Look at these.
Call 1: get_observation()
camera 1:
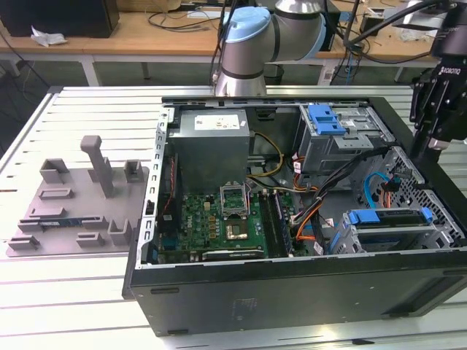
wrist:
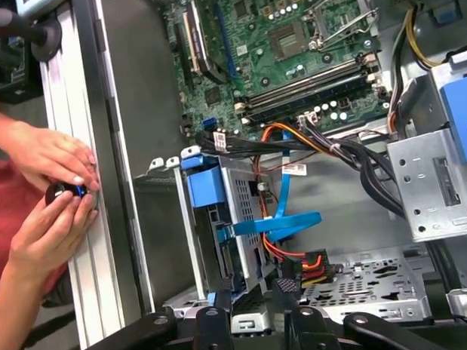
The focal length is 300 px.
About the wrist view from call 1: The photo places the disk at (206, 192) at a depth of 9.2 inches.
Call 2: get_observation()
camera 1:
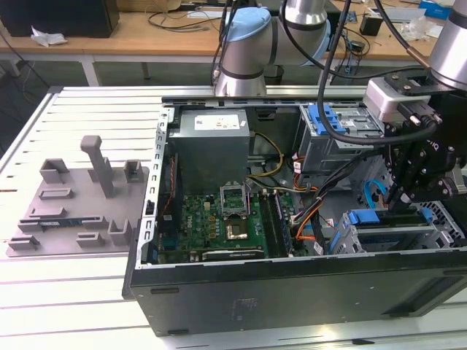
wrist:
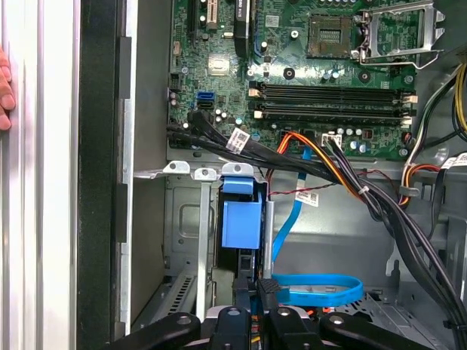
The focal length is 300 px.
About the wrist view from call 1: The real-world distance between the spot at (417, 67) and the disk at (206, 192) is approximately 10.2 inches.
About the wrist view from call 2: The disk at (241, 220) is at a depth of 6.6 inches.
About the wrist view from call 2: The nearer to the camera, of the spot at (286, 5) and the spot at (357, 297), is the spot at (357, 297).
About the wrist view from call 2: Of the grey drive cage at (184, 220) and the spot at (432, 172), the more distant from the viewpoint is the grey drive cage at (184, 220).
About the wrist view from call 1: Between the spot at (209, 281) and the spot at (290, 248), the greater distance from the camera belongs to the spot at (290, 248).
